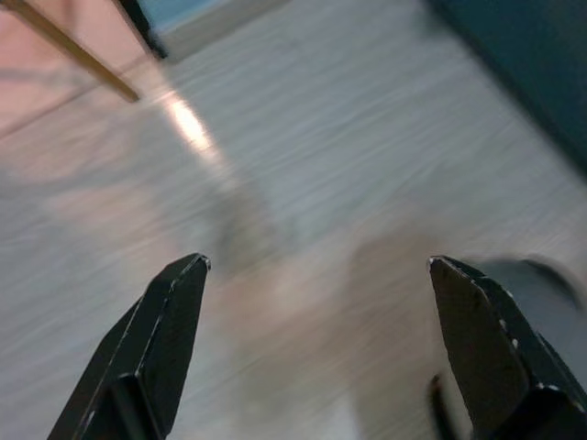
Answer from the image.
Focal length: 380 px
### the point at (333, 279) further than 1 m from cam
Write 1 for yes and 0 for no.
0

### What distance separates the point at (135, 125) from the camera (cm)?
Roughly 66.1 cm.

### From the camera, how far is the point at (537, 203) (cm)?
Roughly 54.8 cm.

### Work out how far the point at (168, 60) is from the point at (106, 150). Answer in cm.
Roughly 20.3 cm.

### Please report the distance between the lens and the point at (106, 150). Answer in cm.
Roughly 64.9 cm.

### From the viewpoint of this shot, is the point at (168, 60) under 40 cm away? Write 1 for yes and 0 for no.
0

